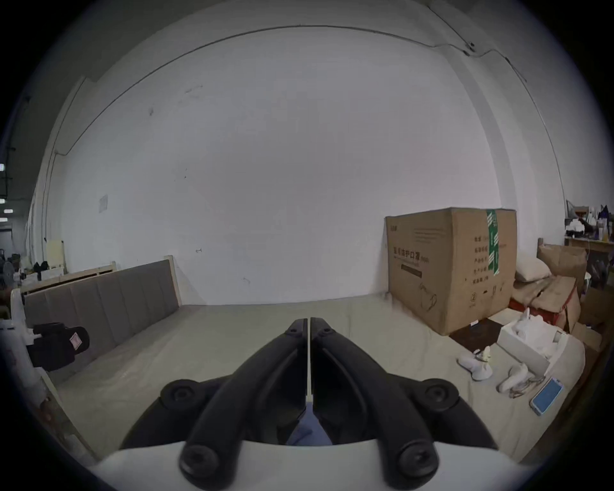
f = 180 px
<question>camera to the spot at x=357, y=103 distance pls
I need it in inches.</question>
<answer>40.2 in</answer>
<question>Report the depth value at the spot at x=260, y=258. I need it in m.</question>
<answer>1.121 m</answer>
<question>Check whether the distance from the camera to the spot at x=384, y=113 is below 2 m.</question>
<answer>Yes</answer>
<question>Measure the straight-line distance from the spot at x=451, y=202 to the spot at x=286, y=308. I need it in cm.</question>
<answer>142.5 cm</answer>
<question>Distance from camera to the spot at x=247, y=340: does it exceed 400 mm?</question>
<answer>Yes</answer>
